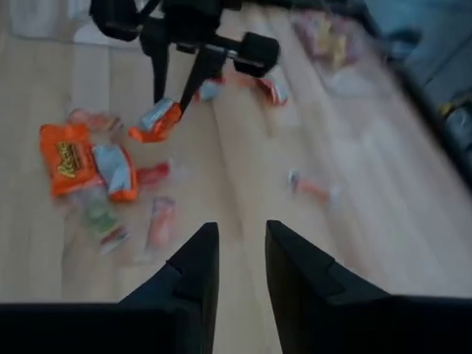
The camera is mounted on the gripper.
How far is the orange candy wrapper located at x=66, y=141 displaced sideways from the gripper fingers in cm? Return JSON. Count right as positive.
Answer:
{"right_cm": -16.1}
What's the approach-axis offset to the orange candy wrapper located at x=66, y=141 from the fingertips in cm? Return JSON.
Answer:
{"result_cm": 24.3}
